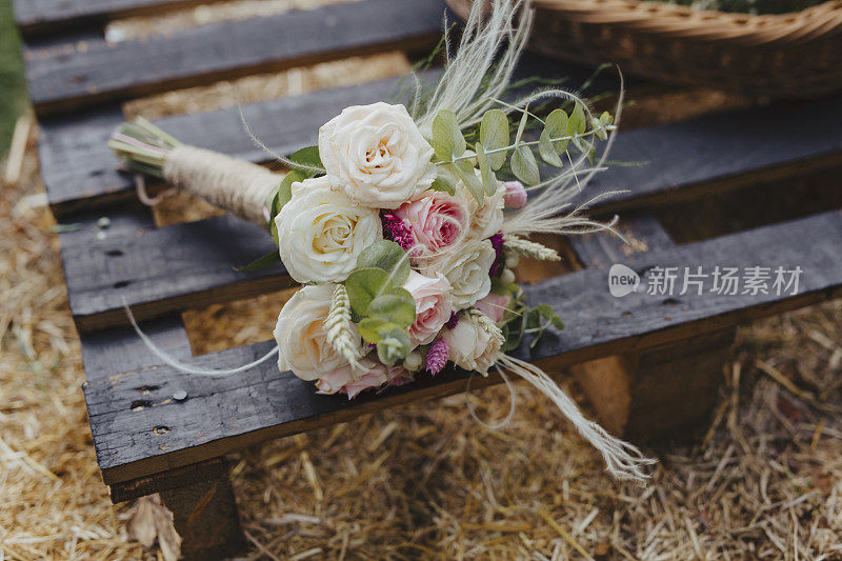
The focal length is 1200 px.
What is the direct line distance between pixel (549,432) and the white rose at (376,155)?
37.8 cm
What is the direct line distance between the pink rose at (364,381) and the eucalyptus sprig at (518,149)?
19.2 cm
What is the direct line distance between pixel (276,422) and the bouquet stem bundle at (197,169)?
26.5 cm
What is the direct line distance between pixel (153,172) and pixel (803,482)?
61.5 cm
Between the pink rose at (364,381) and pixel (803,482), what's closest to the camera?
The pink rose at (364,381)
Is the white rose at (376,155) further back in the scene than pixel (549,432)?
No
